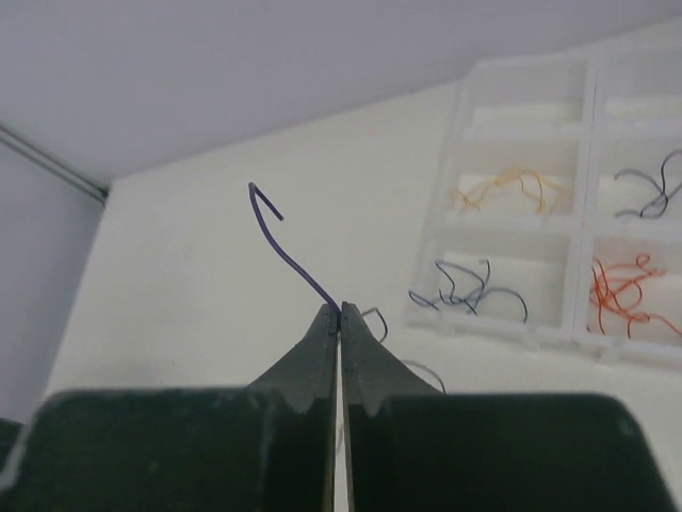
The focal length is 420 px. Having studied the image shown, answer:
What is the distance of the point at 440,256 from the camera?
0.529 meters

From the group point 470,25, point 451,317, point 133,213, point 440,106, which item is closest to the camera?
point 451,317

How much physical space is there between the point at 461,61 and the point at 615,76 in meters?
0.214

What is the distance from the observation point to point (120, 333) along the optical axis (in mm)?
725

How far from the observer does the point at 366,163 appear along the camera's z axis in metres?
0.663

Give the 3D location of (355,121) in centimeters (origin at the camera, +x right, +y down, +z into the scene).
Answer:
(2.2, -24.1, 71.3)

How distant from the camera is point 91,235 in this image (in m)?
0.965

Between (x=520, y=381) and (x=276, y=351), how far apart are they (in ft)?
1.042

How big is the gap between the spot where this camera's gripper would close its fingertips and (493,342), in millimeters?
380

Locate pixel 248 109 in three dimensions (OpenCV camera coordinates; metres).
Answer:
(-0.168, -0.273, 0.744)

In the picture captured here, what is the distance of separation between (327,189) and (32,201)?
0.644m

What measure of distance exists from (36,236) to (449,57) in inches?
34.02

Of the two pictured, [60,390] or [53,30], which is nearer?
[53,30]

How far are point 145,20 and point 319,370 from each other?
0.691 meters

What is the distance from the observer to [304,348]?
101mm

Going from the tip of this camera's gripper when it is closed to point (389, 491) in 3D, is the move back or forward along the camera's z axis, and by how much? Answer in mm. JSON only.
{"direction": "back", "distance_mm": 115}

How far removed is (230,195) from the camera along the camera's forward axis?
2.487ft

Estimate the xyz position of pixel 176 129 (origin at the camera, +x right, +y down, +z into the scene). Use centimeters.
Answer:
(-32.0, -25.4, 79.6)

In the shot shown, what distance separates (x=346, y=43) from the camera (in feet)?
2.027

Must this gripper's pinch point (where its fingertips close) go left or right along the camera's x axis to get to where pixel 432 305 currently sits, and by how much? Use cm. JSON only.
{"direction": "right", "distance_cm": 11.1}

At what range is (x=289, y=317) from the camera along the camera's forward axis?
1.972ft

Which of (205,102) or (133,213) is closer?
(205,102)

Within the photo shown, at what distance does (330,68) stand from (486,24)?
0.776 ft

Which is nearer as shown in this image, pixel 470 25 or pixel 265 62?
pixel 470 25

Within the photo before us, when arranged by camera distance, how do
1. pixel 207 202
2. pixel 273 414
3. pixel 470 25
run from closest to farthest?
pixel 273 414 → pixel 470 25 → pixel 207 202

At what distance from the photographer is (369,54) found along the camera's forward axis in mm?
635

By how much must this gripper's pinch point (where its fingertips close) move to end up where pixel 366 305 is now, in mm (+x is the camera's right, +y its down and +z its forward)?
(33, 41, 411)
